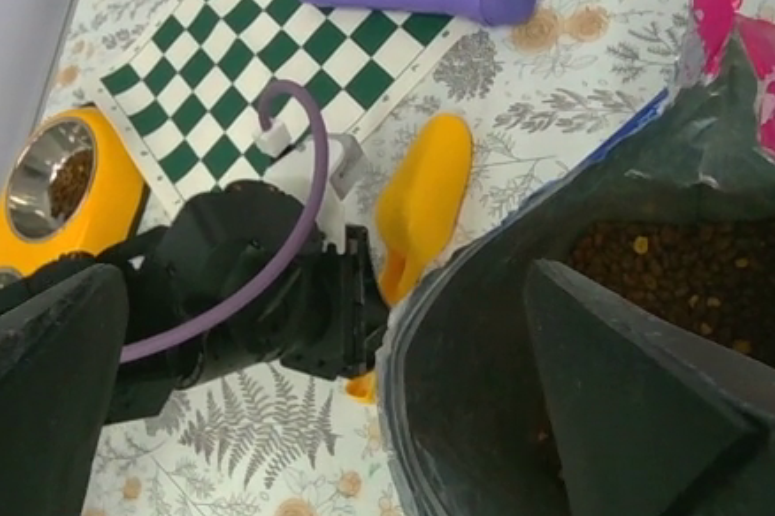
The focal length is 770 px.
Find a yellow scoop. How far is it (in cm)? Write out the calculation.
Pixel: (423, 195)
Endpoints: (382, 196), (455, 221)
Span in pixels = sqrt((455 - 382)^2 + (221 - 196)^2) = 77 px
Real span ≈ 5.9 cm
Distance from the camera = focal length * real span / span in pixels = 770 * 5.9 / 77 = 59.0 cm
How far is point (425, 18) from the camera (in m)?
0.665
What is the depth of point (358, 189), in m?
0.649
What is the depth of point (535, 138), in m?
0.577
